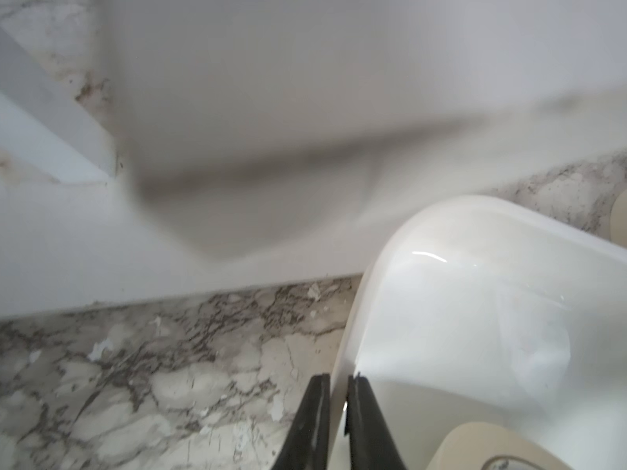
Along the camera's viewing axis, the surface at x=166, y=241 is 15.4 centimetres out.
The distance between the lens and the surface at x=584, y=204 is 21.6 centimetres.
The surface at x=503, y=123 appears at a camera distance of 22.4 centimetres.
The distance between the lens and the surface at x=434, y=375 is 15.3 centimetres.
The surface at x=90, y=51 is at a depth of 18.7 centimetres.
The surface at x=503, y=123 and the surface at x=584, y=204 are 10.1 centimetres apart.
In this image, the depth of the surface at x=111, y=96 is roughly 17.2 centimetres.
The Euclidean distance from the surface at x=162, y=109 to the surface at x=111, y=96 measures 2.9 centimetres.
